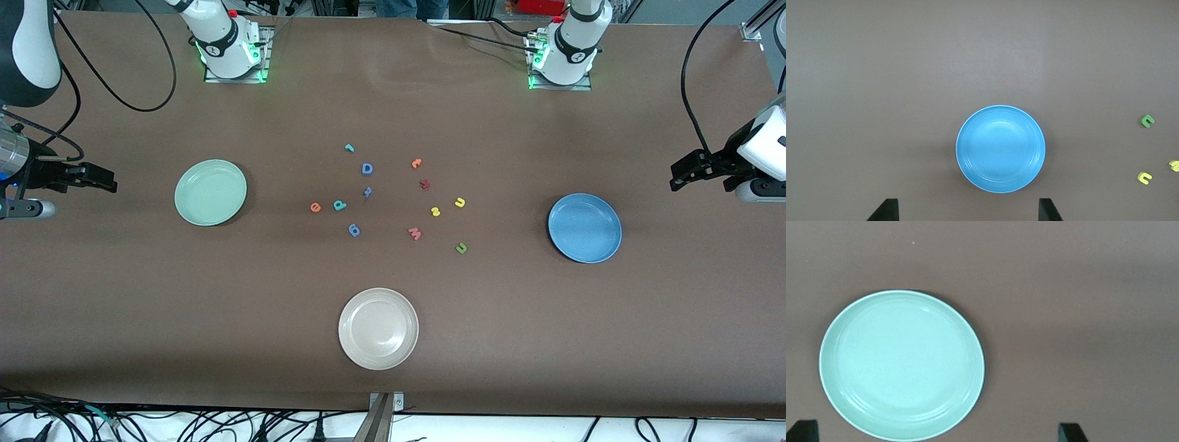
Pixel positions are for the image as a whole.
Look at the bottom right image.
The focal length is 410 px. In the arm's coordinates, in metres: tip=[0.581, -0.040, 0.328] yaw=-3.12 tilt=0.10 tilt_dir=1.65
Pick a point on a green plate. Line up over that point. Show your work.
Green plate: at (902, 366)
Spot straight below the gripper: (955, 274)
Gap right in the picture ~ -0.068 m
Gap up in the picture ~ -0.116 m
Picture right, in the arm's axes = (cos(yaw), sin(yaw)) = (cos(-3.12), sin(-3.12)) = (-1.000, -0.022)
Picture up, in the arm's axes = (-sin(yaw), cos(yaw)) = (0.022, -1.000)
Move = gap right * picture right + gap up * picture up = -0.068 * (-1.000, -0.022) + (-0.116) * (0.022, -1.000) = (0.065, 0.117) m
New position = tip + move = (0.581, -0.040) + (0.065, 0.117) = (0.646, 0.077) m
Distance to move = sqrt(0.065**2 + 0.117**2) = 0.134 m
Lined up before the move (within 0.02 m)? 0.134 >= 0.02, so no
